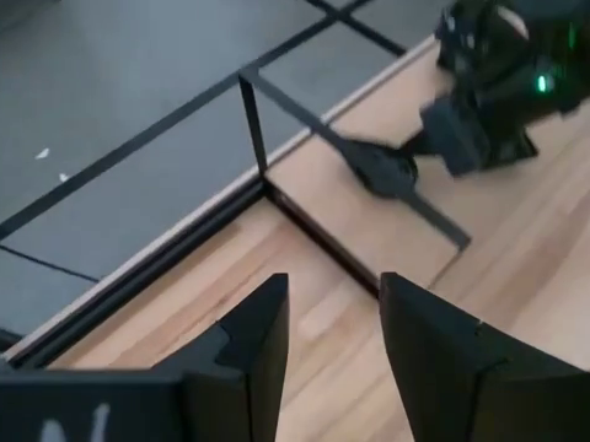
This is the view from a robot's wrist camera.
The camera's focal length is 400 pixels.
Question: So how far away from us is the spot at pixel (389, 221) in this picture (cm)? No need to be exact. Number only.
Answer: 38

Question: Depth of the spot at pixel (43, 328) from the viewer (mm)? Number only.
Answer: 378

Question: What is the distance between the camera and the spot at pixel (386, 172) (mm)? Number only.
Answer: 241

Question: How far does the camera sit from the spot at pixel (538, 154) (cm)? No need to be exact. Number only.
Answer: 38

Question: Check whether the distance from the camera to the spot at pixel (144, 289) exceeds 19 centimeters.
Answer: Yes.

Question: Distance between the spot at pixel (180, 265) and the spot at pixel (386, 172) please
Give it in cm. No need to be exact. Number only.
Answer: 26

